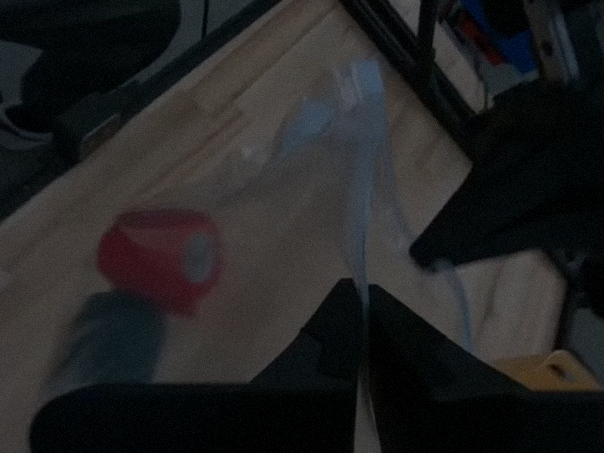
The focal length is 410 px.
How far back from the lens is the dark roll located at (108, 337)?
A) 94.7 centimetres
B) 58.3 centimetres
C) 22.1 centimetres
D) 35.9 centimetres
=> D) 35.9 centimetres
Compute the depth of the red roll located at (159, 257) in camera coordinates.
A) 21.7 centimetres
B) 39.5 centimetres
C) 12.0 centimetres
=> B) 39.5 centimetres
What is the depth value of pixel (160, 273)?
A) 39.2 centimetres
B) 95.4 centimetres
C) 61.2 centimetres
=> A) 39.2 centimetres
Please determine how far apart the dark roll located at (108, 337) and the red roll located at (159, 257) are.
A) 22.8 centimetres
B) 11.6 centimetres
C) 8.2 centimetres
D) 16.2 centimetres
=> C) 8.2 centimetres
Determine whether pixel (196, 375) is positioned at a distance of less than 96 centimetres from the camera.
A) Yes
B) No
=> A) Yes
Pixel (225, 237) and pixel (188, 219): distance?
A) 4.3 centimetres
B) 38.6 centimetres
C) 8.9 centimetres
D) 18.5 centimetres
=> A) 4.3 centimetres
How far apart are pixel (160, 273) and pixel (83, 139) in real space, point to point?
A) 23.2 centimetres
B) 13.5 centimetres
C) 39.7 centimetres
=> B) 13.5 centimetres
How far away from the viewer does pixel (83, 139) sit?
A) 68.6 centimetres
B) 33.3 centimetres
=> B) 33.3 centimetres
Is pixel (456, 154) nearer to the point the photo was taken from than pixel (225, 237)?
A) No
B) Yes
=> A) No
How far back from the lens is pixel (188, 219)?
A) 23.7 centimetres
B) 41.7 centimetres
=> B) 41.7 centimetres
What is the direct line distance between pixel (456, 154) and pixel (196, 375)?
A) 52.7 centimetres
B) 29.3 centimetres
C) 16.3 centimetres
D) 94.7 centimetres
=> A) 52.7 centimetres
